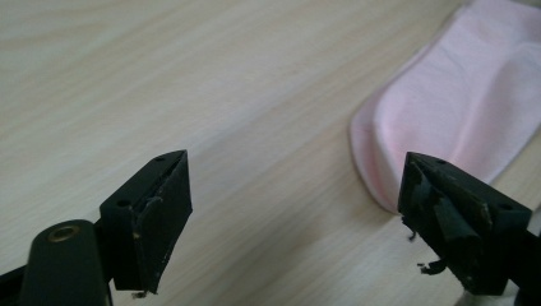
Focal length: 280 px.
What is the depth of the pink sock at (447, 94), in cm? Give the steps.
Real size ≈ 8.6 cm
Edge pixels: (413, 59), (511, 158)
Apparent size = √((511 - 413)² + (158 - 59)²) = 139 px
Depth = focal length × real size / apparent size = 280 × 8.6 / 139 = 17.3 cm
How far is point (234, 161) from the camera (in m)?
0.15
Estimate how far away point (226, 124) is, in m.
0.16
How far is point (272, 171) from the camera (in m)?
0.15
